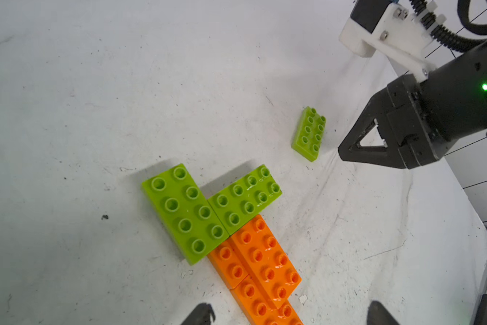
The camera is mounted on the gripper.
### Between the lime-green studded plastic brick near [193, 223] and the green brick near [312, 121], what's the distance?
18.3 centimeters

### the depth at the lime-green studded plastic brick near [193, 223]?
17.2 centimeters

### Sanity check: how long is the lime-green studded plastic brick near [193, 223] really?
6.2 centimeters

